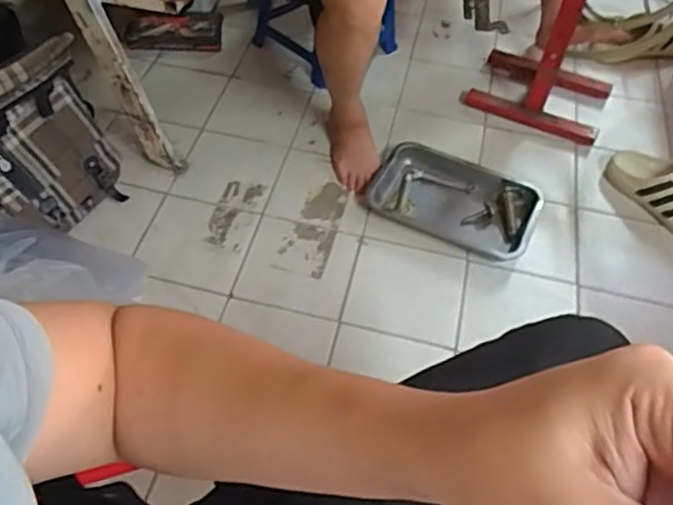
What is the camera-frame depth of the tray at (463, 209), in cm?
135.0
